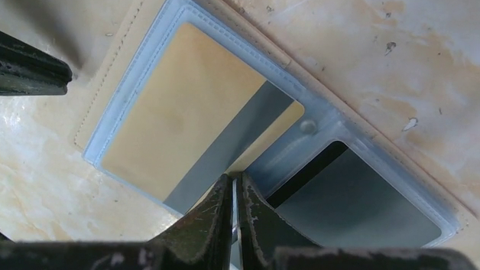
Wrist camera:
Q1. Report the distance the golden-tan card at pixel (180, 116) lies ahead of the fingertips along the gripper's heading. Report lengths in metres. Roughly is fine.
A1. about 0.01 m

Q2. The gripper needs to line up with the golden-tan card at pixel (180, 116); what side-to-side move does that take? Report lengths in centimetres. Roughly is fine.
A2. 2 cm to the left

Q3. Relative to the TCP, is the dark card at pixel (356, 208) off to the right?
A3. yes

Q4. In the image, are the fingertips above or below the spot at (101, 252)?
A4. above

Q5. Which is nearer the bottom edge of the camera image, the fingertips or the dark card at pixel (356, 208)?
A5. the dark card at pixel (356, 208)

